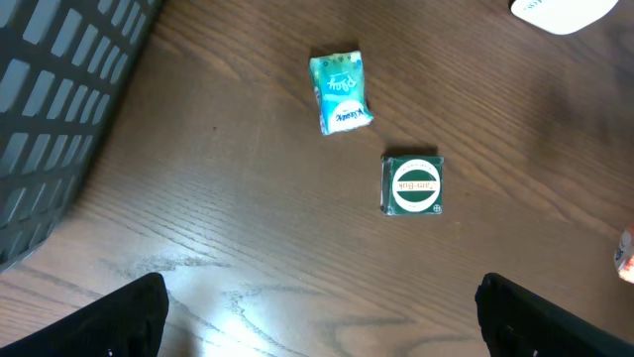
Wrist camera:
Query: Hey, how wide's the small green box @ [412, 173]? Reply in plain English.
Result: Around 6.6 centimetres across.
Query: please estimate depth for the small green box @ [412, 173]
Reply in plain English.
Result: Roughly 34.2 centimetres.
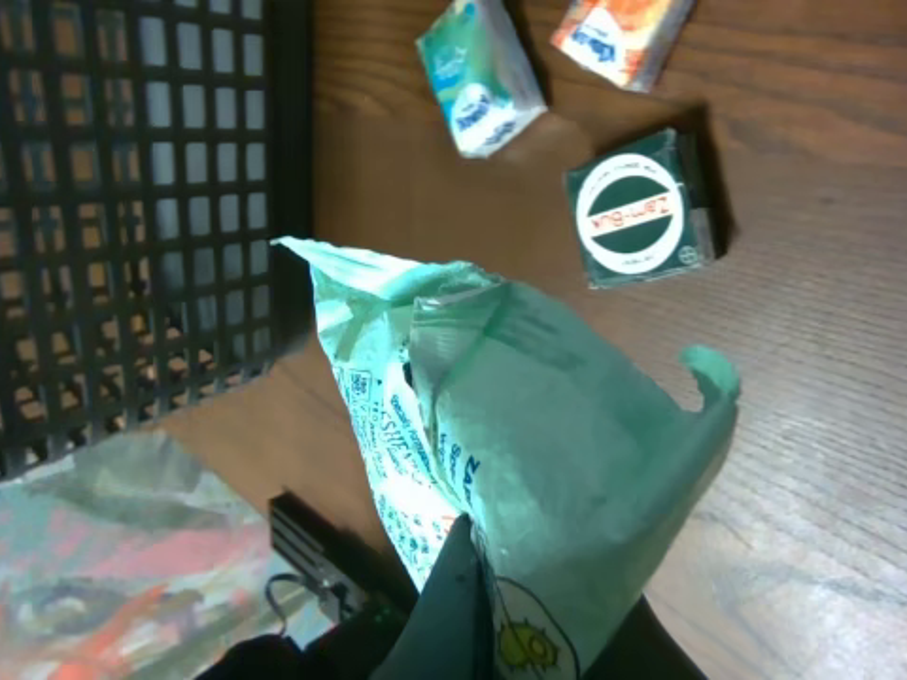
Query: please estimate depth for the small green box @ [639, 204]
Reply in plain English.
Result: Roughly 28.5 centimetres.
